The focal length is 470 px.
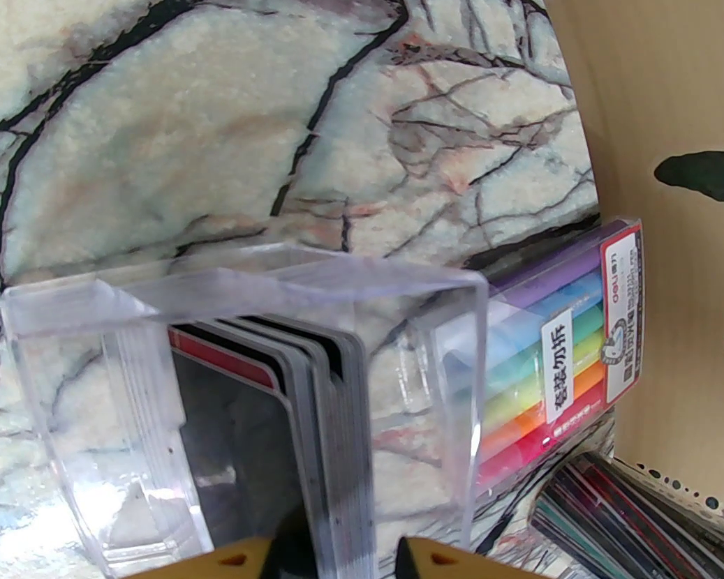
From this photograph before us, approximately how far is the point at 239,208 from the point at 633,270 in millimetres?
185

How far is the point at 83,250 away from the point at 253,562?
9.7 cm

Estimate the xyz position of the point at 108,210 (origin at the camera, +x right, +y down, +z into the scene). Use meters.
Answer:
(-0.072, -0.023, 0.118)

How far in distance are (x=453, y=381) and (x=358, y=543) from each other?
8.4 cm

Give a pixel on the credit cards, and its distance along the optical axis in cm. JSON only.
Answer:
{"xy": [342, 416], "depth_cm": 9.0}

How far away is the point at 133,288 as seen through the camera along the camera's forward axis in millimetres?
122

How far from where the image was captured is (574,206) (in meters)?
0.198

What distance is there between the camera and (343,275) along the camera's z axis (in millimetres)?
145

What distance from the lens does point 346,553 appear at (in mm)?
97

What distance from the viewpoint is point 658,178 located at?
223 millimetres

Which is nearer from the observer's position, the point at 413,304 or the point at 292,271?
the point at 292,271

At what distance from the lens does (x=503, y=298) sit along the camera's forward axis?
0.168m

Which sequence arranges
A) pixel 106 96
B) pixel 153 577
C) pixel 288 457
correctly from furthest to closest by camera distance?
pixel 106 96 > pixel 288 457 > pixel 153 577

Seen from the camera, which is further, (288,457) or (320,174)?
(320,174)

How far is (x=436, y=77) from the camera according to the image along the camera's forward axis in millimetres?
155

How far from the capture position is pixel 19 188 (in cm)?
10.4

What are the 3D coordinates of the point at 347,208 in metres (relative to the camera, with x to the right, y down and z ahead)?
(-0.005, -0.026, 0.150)

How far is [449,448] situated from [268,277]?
0.339 feet
